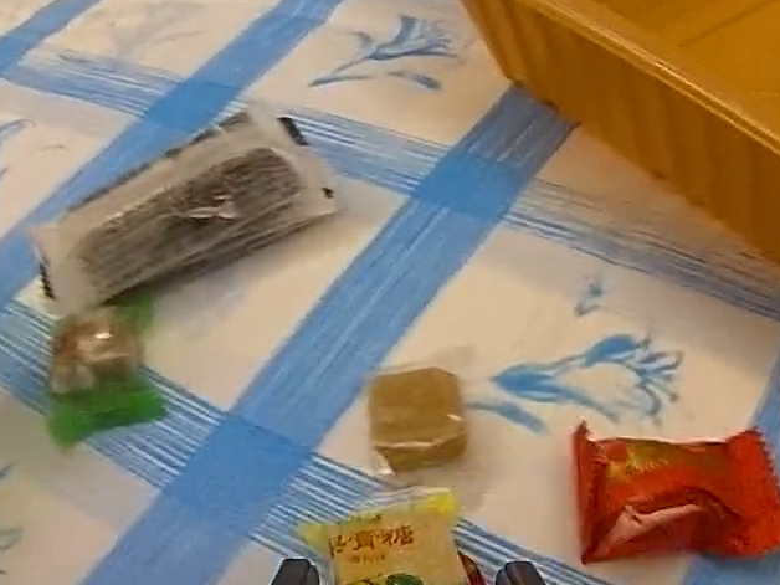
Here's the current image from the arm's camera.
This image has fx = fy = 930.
### Which horizontal direction in the camera image points from the black seaweed packet at (190,210) toward the brown cube sweet at (420,416): right or left? Format: JSON
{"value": "right"}

### Which side of the green-wrapped sweet at (96,365), left or right as the camera sees it, would you poke so that it slides closer to the brown cube sweet at (420,416)? Format: JSON
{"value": "left"}

### The green-wrapped sweet at (96,365) would end up on which side, left or right, if the picture were turned through 180°? Format: JSON
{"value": "right"}

### To slip past the black seaweed packet at (190,210) without contact, should the gripper travel along the right or left part of the frame? Format: JSON
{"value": "right"}

